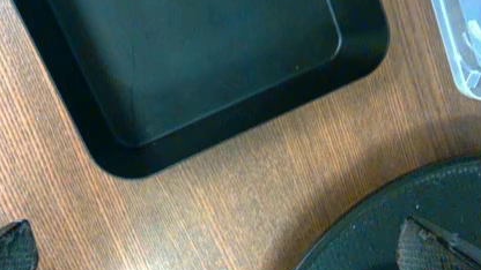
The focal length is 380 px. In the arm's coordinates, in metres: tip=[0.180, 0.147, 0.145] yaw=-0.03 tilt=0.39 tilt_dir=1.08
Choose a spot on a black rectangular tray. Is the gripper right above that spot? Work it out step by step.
Black rectangular tray: at (198, 1)
Spot straight below the gripper: (179, 135)
Error right in the image ≈ 0.013 m
Error up in the image ≈ 0.085 m
Image right, in the arm's axes = (cos(yaw), sin(yaw)) = (cos(-0.03), sin(-0.03)) = (1.000, -0.030)
Image up, in the arm's axes = (-sin(yaw), cos(yaw)) = (0.030, 1.000)
Move = error right × image right + error up × image up = 0.013 × (1.000, -0.030) + 0.085 × (0.030, 1.000) = (0.016, 0.085) m
New position = tip + move = (0.180, 0.147) + (0.016, 0.085) = (0.196, 0.232) m
Length of the move = √(0.016² + 0.085²) = 0.086 m
Lined up (within 0.02 m)? 0.086 ≥ 0.02, so no
